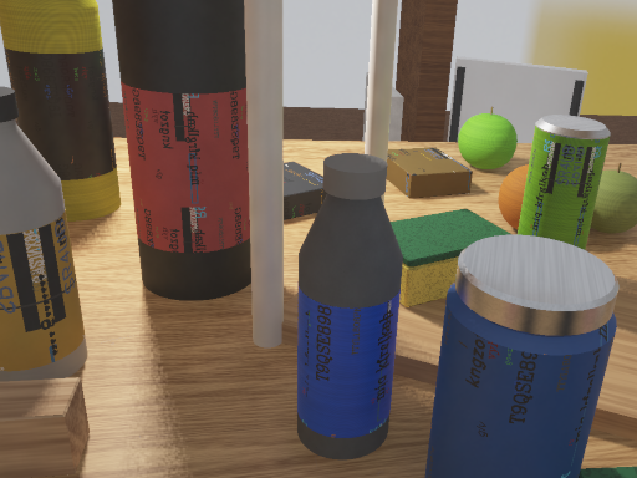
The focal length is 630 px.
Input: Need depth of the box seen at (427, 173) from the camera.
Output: Approximately 0.695 m.
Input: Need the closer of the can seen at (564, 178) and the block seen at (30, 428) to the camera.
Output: The block is closer.
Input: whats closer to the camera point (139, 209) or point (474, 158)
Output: That would be point (139, 209).
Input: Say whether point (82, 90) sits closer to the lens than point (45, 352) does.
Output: Nope
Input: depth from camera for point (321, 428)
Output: 0.338 m from the camera.
